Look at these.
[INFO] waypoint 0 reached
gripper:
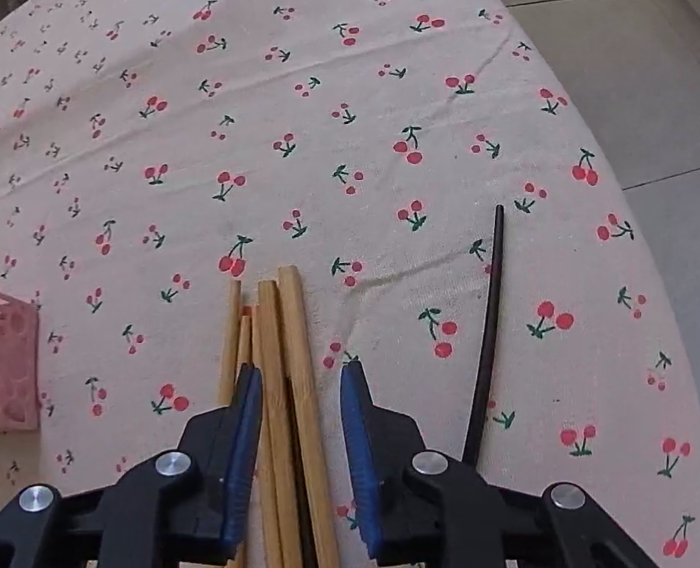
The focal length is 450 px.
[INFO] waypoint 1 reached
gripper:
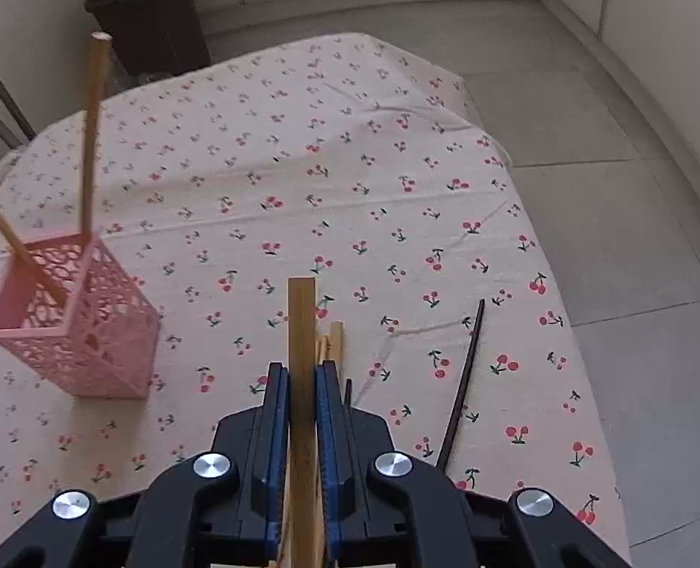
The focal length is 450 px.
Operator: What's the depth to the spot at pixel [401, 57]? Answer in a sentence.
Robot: By my estimate, the spot at pixel [401, 57] is 483 millimeters from the camera.
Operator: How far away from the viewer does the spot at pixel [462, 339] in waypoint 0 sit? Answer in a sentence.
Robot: Measured from the camera, the spot at pixel [462, 339] in waypoint 0 is 157 millimeters away.
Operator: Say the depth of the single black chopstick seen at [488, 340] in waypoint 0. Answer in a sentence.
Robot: The estimated depth of the single black chopstick seen at [488, 340] in waypoint 0 from the camera is 153 millimeters.
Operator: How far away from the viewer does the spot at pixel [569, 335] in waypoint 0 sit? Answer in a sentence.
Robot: Measured from the camera, the spot at pixel [569, 335] in waypoint 0 is 150 millimeters away.
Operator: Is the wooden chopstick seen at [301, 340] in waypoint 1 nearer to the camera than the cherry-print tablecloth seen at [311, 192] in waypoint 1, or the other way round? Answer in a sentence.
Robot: The nearer to the camera, of the cherry-print tablecloth seen at [311, 192] in waypoint 1 and the wooden chopstick seen at [301, 340] in waypoint 1, is the wooden chopstick.
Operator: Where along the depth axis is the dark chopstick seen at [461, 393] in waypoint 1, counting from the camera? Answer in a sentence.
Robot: The camera is separated from the dark chopstick seen at [461, 393] in waypoint 1 by 258 millimeters.
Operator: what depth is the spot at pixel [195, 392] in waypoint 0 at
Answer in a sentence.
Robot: The z-distance from the camera to the spot at pixel [195, 392] in waypoint 0 is 169 millimeters.
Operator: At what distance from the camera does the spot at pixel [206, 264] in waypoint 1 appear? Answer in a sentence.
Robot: The spot at pixel [206, 264] in waypoint 1 appears at a camera distance of 335 millimeters.
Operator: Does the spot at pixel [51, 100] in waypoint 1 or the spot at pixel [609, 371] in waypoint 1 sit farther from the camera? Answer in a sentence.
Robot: Looking at the spot at pixel [51, 100] in waypoint 1 and the spot at pixel [609, 371] in waypoint 1, the one further back is the spot at pixel [51, 100] in waypoint 1.
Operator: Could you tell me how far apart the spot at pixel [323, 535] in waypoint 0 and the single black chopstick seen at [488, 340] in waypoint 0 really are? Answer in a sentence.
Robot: The 3D distance between the spot at pixel [323, 535] in waypoint 0 and the single black chopstick seen at [488, 340] in waypoint 0 comes to 90 millimeters.
